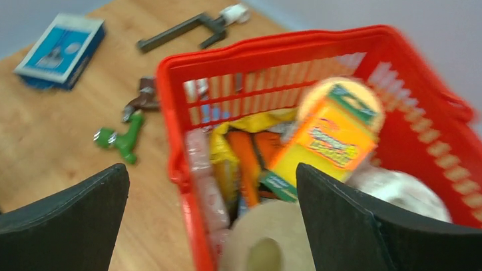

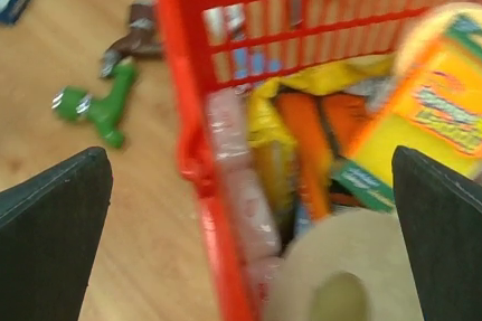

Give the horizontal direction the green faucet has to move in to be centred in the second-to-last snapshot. Right
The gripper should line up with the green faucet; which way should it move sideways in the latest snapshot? Left
